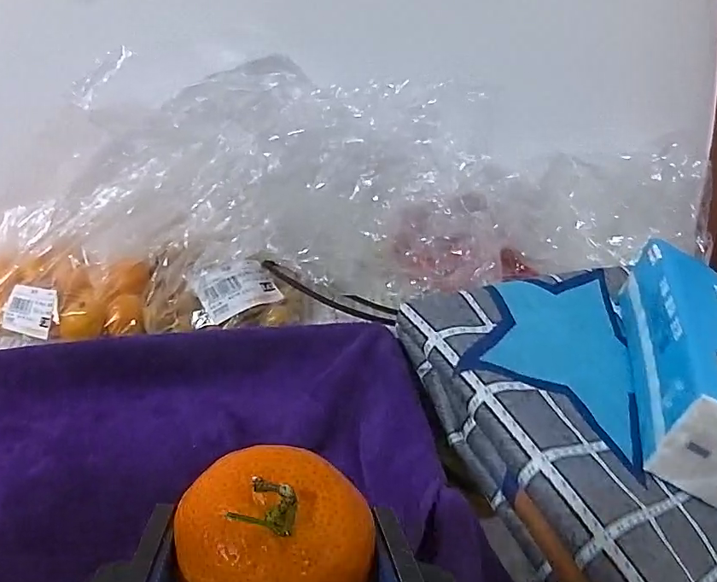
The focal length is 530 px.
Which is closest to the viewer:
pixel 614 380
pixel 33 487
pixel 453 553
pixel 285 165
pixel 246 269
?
pixel 453 553

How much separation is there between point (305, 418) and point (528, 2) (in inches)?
15.02

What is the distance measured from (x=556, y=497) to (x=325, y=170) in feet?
0.938

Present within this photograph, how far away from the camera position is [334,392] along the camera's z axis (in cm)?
27.3

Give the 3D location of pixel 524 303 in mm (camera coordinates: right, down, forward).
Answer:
(100, 5, 305)

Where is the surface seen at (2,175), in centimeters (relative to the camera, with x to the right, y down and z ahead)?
(-30.5, -11.8, 38.2)

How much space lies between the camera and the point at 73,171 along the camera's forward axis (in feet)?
1.266

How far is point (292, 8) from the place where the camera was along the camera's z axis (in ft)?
1.215

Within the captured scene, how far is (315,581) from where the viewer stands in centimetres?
8.3

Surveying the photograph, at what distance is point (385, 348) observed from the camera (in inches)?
11.15

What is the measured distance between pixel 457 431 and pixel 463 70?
0.300 m

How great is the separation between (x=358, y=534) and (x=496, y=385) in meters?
0.155

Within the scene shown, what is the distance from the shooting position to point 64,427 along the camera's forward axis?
26.2 cm

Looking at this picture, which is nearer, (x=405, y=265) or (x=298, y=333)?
(x=298, y=333)

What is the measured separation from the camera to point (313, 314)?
33.2 centimetres

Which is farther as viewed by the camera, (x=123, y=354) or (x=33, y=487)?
(x=123, y=354)

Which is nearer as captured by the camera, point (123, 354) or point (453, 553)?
point (453, 553)

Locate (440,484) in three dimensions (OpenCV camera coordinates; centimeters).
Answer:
(3.5, 7.7, 20.2)

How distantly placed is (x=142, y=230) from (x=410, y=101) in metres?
0.226

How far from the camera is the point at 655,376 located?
244mm

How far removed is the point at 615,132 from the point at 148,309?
17.16 inches

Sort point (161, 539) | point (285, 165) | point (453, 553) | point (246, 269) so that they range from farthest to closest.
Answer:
point (285, 165), point (246, 269), point (453, 553), point (161, 539)

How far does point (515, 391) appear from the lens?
0.236 m
